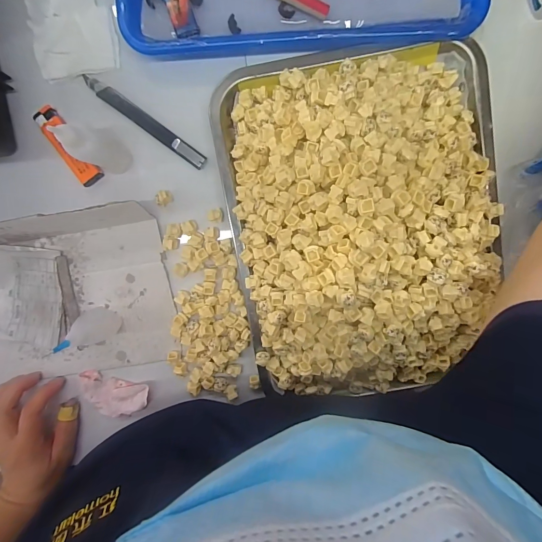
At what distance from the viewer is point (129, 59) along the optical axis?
12.87 inches

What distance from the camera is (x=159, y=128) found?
32.8 cm

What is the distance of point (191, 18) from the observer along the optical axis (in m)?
0.307

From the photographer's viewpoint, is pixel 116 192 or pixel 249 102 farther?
pixel 116 192

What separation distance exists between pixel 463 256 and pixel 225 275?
0.225 meters

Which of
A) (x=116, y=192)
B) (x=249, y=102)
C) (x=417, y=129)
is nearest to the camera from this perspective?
(x=417, y=129)

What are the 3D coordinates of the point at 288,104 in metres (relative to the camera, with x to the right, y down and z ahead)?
(0.016, -0.153, 0.304)

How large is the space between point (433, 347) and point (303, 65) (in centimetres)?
29.2

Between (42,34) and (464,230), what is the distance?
43.5cm

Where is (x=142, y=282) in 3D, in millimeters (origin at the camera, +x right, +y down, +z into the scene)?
(-139, 13, 357)

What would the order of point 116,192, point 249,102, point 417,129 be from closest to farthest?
1. point 417,129
2. point 249,102
3. point 116,192

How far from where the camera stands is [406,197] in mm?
265

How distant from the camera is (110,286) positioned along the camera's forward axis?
0.356 meters

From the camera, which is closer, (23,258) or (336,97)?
(336,97)

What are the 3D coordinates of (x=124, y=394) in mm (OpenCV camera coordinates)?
(-165, 139, 371)

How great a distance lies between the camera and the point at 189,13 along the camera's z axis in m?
0.306

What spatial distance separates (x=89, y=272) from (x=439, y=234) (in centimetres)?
34.7

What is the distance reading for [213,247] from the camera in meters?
0.341

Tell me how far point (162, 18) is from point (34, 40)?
12.8 centimetres

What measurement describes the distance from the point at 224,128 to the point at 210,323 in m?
0.200

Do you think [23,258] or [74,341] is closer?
[74,341]

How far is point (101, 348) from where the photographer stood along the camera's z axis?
365mm

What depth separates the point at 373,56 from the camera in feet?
1.004
